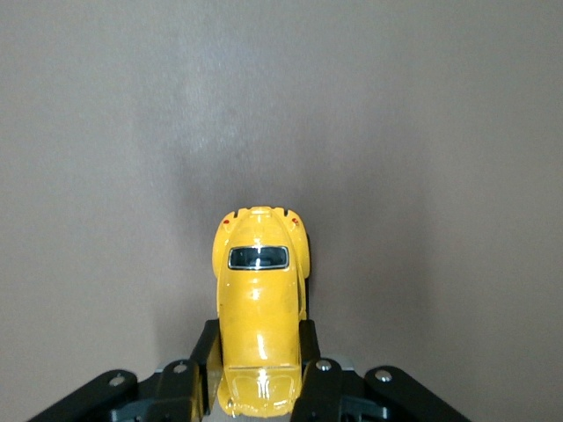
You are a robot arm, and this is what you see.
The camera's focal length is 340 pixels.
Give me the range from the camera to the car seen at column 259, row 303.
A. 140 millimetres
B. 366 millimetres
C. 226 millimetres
A. 140 millimetres
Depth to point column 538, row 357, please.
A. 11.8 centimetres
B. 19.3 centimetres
B. 19.3 centimetres
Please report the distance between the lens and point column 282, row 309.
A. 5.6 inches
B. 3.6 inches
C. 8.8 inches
A. 5.6 inches
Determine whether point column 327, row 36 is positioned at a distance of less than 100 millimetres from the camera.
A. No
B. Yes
A. No
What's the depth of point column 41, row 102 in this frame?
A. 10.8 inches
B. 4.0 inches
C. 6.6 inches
C. 6.6 inches
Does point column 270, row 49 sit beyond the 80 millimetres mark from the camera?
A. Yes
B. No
A. Yes
